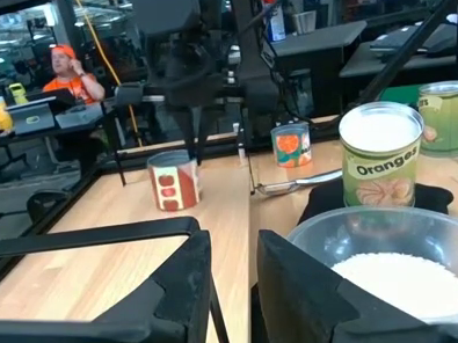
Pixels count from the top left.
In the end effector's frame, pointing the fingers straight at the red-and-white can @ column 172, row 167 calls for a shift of 1.6 in to the left and 3.5 in down.
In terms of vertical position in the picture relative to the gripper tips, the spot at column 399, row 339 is further down.
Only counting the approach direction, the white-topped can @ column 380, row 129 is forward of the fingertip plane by 8.9 in.
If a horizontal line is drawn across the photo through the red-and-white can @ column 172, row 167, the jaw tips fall below it.
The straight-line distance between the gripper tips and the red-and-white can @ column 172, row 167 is 13.9 in.
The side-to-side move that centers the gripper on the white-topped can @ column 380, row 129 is 5.9 in to the right.
